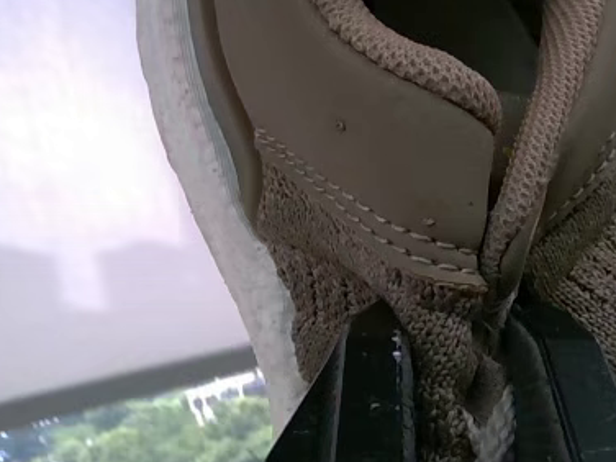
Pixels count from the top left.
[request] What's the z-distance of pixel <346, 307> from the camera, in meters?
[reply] Roughly 0.093 m from the viewpoint.
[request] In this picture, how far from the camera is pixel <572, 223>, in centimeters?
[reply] The depth is 8.7 cm.
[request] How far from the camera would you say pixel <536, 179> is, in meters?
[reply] About 0.072 m from the camera.
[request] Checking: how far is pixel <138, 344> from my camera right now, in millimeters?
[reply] Looks like 697 mm.
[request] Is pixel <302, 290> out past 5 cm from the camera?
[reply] Yes
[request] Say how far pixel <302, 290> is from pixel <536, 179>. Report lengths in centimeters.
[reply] 4.3 cm
